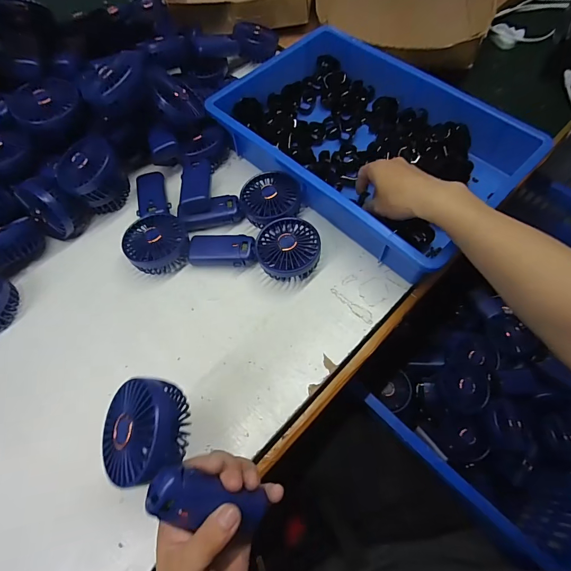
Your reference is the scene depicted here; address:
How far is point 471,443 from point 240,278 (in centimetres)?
49.5

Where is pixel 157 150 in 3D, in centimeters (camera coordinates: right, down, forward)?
(-19.3, -20.3, 54.0)

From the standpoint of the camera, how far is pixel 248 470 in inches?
12.04

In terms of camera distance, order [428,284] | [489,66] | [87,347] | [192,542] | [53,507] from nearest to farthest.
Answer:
[192,542] → [53,507] → [87,347] → [428,284] → [489,66]

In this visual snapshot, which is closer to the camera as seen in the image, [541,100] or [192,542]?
[192,542]

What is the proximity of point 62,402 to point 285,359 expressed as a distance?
0.921 ft

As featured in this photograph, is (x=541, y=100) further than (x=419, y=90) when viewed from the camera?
Yes

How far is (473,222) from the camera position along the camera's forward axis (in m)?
0.351

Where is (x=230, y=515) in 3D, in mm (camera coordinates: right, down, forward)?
(-42, 175, 274)

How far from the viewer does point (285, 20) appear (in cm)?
73.2

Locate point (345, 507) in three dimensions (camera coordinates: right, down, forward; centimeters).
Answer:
(8.2, 30.2, 48.9)

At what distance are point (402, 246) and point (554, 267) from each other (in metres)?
0.154

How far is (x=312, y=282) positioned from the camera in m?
0.503

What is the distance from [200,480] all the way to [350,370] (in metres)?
0.242

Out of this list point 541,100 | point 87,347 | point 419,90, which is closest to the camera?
point 87,347

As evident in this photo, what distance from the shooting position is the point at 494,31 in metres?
0.774

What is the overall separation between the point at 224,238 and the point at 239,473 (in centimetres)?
31.1

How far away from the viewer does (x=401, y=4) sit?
79.7 cm

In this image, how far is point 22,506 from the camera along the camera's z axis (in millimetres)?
404

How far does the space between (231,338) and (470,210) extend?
0.314 m

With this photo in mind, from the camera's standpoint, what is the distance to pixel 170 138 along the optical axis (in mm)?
550

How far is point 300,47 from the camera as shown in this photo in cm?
62.5

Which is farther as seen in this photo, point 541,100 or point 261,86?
point 541,100
